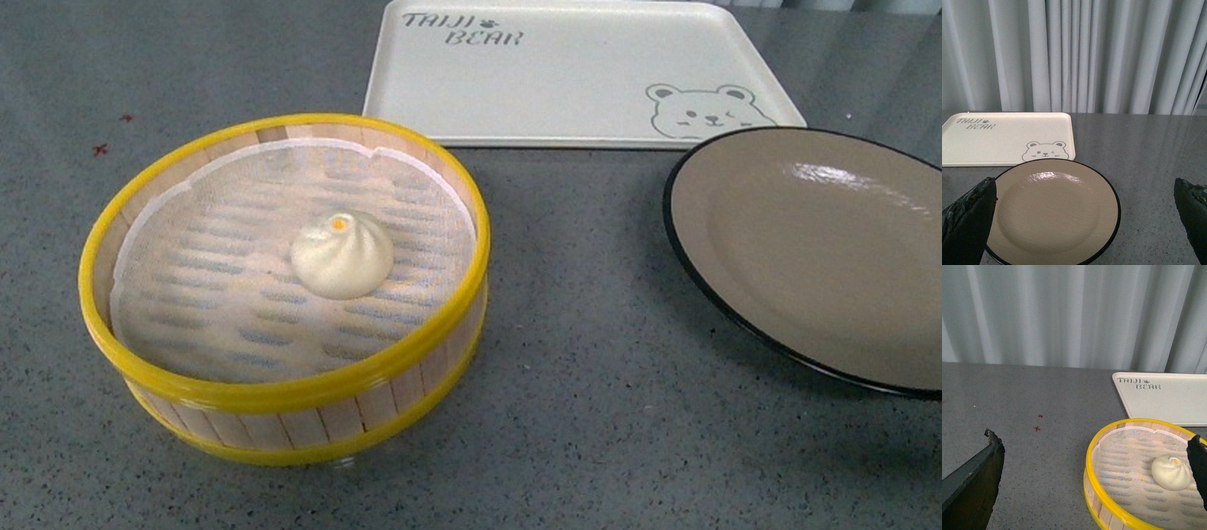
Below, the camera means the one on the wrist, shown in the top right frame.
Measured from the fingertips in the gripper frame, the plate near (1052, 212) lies 2.6 cm left, 22.8 cm down and 17.9 cm forward.
